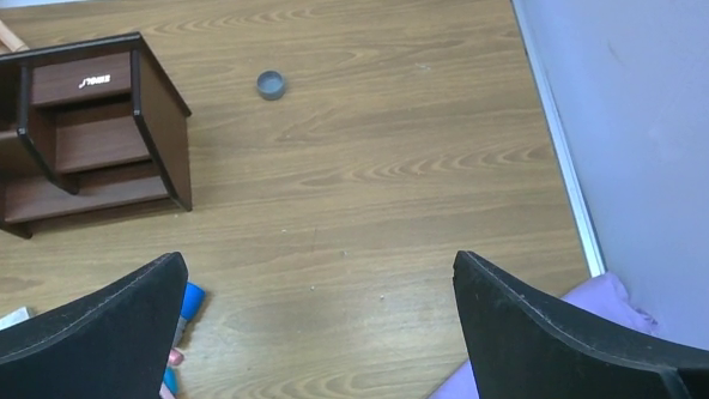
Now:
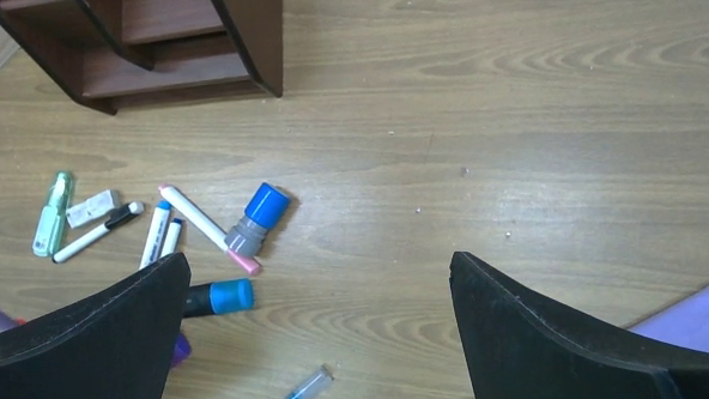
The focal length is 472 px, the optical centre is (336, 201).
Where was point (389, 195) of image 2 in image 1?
[288, 279]
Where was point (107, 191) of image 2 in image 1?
[22, 308]
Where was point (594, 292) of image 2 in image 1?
[448, 330]
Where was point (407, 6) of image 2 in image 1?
[286, 139]
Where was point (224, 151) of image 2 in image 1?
[141, 260]
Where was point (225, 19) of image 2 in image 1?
[152, 150]
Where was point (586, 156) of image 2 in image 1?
[425, 233]
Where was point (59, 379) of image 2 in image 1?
on the gripper
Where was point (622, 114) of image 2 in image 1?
[443, 202]
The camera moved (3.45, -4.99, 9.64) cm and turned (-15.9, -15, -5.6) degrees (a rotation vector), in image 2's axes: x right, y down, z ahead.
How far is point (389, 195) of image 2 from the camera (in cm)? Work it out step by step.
Same point in image 1: (288, 279)
Lens distortion: small
Corrected for the turn = (288, 279) rotated by (15.9, 15, 5.6) degrees = (412, 148)
Disparity in y = 148 - 195 = -47 px
Pixels from centre = 148 - 201 = -53 px
Depth = (focal length * move down - pixels from centre * move ahead) / disparity = (472 * (-4.99) - (-53) * 9.64) / (-47) = (-2355.28 - (-510.92)) / (-47) = -1844.36 / (-47) = 39.2 cm
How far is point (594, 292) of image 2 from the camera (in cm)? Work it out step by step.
Same point in image 1: (448, 330)
Lens distortion: small
Corrected for the turn = (448, 330) rotated by (15.9, 15, 5.6) degrees = (575, 218)
Disparity in y = 218 - 292 = -74 px
Pixels from centre = 218 - 201 = 17 px
Depth = (focal length * move down - pixels from centre * move ahead) / disparity = (472 * (-4.99) - 17 * 9.64) / (-74) = (-2355.28 - 163.88) / (-74) = -2519.16 / (-74) = 34.0 cm
